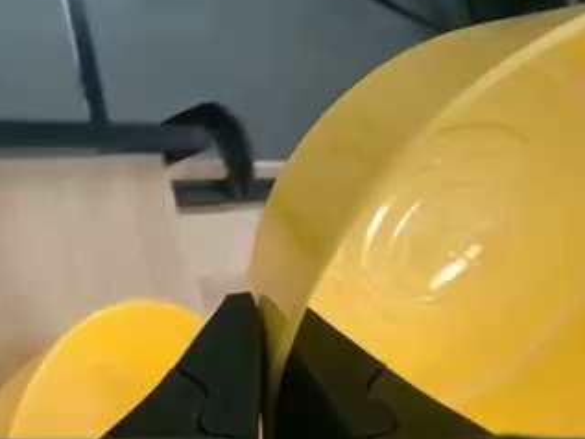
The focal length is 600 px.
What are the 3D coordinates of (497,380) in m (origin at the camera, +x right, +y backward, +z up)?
(0.047, -0.147, -0.038)

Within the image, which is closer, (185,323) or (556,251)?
(556,251)

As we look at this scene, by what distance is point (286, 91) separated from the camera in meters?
2.447

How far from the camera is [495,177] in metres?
0.133

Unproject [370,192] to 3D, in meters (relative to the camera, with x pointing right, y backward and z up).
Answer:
(0.010, -0.082, 0.004)

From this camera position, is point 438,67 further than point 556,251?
No

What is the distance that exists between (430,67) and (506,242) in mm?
61

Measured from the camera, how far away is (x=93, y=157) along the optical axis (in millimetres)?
259

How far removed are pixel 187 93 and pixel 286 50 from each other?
0.763 metres

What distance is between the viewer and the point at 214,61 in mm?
2101

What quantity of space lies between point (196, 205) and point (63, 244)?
11.45 inches

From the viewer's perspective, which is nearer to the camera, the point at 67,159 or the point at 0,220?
the point at 0,220

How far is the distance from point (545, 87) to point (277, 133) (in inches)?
86.65

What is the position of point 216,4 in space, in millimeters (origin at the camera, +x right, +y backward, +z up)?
(-285, -2208, 801)

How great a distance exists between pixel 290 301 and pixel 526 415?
0.086 metres

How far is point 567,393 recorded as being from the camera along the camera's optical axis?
14.7cm

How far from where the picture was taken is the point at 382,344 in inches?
5.29

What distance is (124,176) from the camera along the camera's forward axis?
0.272 m

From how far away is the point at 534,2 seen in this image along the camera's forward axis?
379.0cm

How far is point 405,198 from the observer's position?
0.418 ft

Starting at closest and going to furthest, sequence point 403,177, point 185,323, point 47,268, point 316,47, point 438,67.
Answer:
point 438,67 → point 403,177 → point 185,323 → point 47,268 → point 316,47

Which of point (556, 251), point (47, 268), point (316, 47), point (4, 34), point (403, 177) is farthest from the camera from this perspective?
point (316, 47)

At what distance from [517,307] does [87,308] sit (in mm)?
162
